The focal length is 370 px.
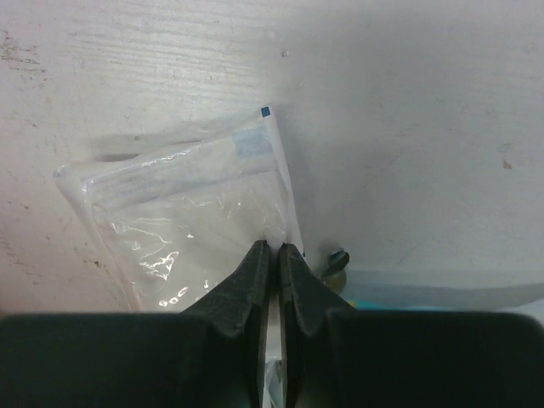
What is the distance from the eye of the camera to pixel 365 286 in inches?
6.89

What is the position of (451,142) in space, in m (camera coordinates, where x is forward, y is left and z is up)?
(0.151, -0.075, 0.026)

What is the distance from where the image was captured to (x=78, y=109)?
15.5 centimetres

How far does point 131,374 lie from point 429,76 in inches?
5.87

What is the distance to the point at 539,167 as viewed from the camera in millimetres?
152

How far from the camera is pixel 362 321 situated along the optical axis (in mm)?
33

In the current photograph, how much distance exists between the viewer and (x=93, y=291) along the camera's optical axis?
0.607 ft

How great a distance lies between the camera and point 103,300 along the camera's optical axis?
186 millimetres

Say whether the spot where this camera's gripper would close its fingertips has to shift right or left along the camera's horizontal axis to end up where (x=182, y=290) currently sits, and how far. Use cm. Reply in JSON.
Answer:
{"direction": "left", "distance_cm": 4.0}

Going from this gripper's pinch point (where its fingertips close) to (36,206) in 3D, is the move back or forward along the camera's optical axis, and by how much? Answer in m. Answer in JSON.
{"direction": "forward", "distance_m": 0.022}

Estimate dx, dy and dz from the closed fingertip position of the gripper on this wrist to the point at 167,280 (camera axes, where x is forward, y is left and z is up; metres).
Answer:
(0.015, 0.047, -0.016)

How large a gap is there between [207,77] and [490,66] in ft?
0.365

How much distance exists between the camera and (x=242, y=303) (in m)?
0.083

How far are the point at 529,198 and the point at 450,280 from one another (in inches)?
1.97

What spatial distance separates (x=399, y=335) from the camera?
1.24 inches

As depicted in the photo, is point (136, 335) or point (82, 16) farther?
point (82, 16)

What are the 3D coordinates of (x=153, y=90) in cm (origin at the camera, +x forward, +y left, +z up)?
(15.1, 4.8, 4.6)

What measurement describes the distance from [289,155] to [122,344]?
0.131m

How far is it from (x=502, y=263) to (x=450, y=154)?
0.060 metres

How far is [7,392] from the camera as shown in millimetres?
29

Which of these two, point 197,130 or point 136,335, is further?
point 197,130

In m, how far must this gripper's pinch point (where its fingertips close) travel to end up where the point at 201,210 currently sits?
0.035

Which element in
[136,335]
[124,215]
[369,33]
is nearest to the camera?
[136,335]

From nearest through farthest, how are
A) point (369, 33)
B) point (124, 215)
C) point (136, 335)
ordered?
point (136, 335) → point (369, 33) → point (124, 215)

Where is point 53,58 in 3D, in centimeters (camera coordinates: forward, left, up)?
(14.9, 8.8, 5.9)

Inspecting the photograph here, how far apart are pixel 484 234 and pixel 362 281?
0.192 feet

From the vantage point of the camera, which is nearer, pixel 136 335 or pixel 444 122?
pixel 136 335
